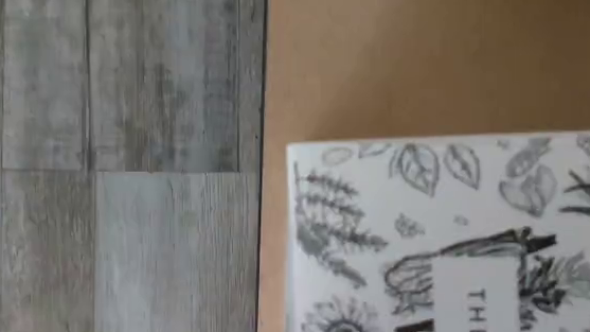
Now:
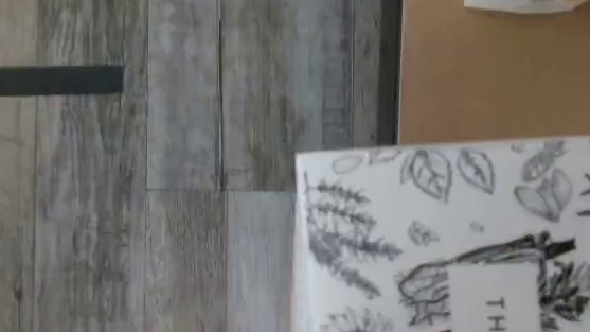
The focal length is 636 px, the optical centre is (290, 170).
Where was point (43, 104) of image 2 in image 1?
out of view
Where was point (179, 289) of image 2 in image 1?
[40, 282]
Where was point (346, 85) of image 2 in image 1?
[231, 52]
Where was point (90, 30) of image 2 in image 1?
out of view
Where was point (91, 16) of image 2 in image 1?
out of view
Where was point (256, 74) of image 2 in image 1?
[129, 39]
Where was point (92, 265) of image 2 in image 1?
out of view
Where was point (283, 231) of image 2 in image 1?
[159, 217]
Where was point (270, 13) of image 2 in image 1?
out of view
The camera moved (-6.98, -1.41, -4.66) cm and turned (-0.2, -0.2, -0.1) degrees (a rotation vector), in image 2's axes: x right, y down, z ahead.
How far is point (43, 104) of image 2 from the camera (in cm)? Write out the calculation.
Same point in image 1: out of view, so can't triangulate
Depth by eye ≈ 41.7 cm
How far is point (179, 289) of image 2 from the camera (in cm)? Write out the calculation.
Same point in image 1: (40, 282)
Lens distortion: small
With the camera's turn undone = (40, 282) rotated by (0.2, 0.2, 0.1) degrees = (43, 279)
Parallax in x = 43 - 179 = -136 px
Pixels from centre = 43 - 290 = -247 px
Depth = (focal length · move right - pixels from centre · move ahead) / parallax = (636 · (-6.98) - (-247) · (-4.66)) / (-136) = (-4439.28 - 1151.02) / (-136) = -5590.3 / (-136) = 41.1 cm
